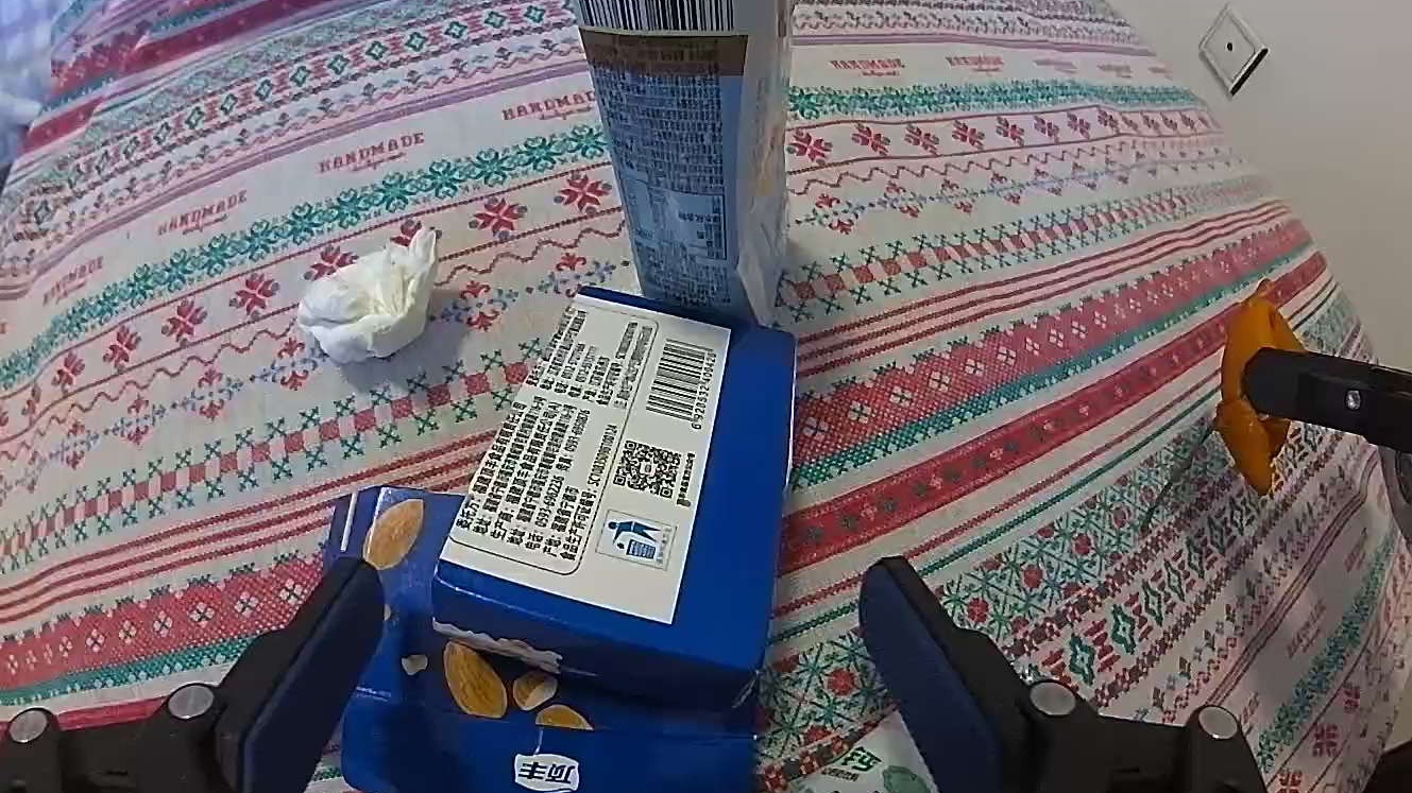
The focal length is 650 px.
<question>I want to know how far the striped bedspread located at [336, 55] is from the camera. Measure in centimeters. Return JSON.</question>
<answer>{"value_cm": 23.1}</answer>
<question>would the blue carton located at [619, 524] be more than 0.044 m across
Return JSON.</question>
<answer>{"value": true}</answer>
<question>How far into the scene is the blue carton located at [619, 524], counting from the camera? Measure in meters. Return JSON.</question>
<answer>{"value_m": 0.113}</answer>
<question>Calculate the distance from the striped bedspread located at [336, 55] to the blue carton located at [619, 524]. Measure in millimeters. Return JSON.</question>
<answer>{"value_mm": 236}</answer>
